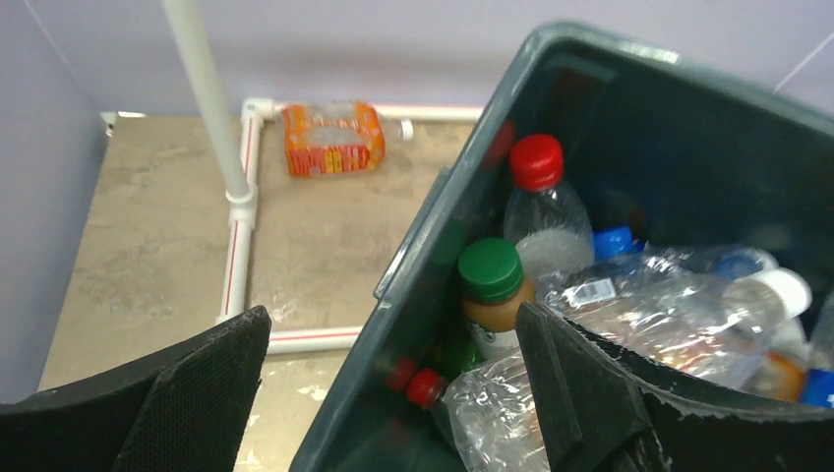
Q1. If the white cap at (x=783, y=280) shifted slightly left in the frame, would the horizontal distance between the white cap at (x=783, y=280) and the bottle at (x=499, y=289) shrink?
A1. Yes

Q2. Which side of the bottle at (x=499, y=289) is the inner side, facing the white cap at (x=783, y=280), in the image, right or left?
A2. Right

